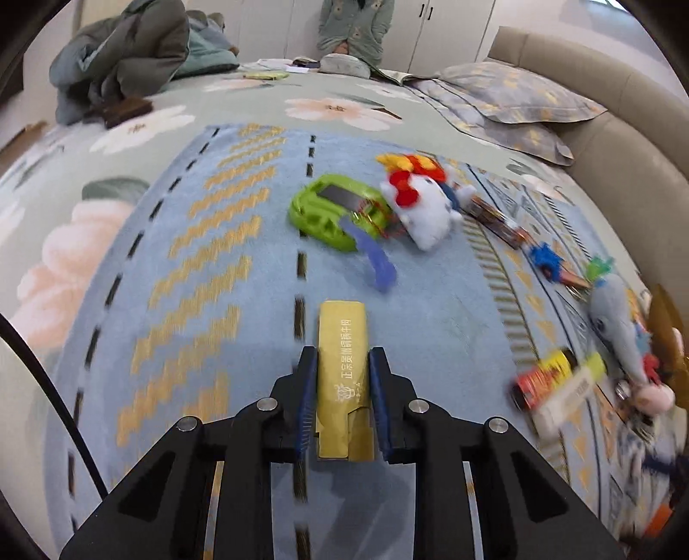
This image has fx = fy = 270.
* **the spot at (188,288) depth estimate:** 14cm
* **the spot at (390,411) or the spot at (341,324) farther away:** the spot at (341,324)
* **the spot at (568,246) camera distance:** 28cm
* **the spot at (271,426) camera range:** 7cm
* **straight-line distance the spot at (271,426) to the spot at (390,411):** 4cm
